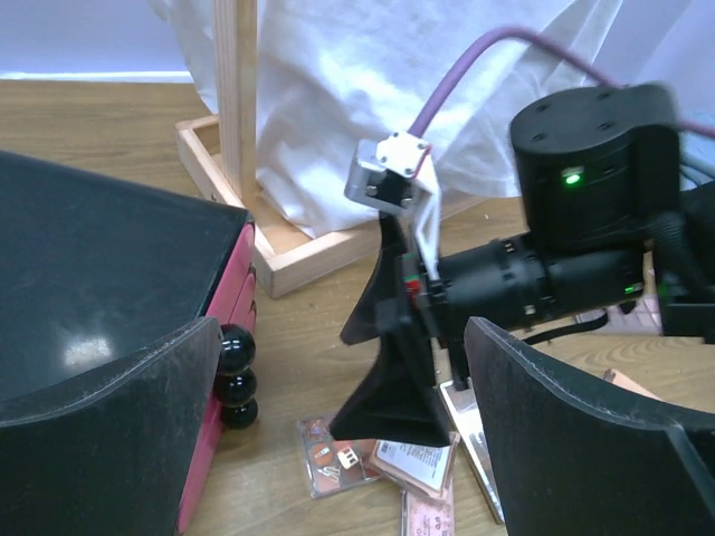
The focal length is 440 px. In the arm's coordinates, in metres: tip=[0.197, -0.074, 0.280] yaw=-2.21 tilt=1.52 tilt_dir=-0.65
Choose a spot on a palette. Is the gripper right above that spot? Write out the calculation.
Palette: at (336, 469)
Going straight down, the gripper lands at: (294, 487)
Offset right in the picture: about 0.033 m
Offset up in the picture: about 0.014 m
Picture right, in the arm's axes = (cos(yaw), sin(yaw)) = (cos(-2.21), sin(-2.21)) = (-0.597, -0.803)
Picture up, in the arm's axes = (-sin(yaw), cos(yaw)) = (0.803, -0.597)
Move = offset right * picture right + offset up * picture up = 0.033 * (-0.597, -0.803) + 0.014 * (0.803, -0.597) = (-0.008, -0.035) m
Goal = tip + move = (0.197, -0.074) + (-0.008, -0.035) = (0.189, -0.109) m
Length of the move = sqrt((-0.008)^2 + (-0.035)^2) = 0.036 m
Lined up (within 0.02 m)? 0.036 >= 0.02, so no
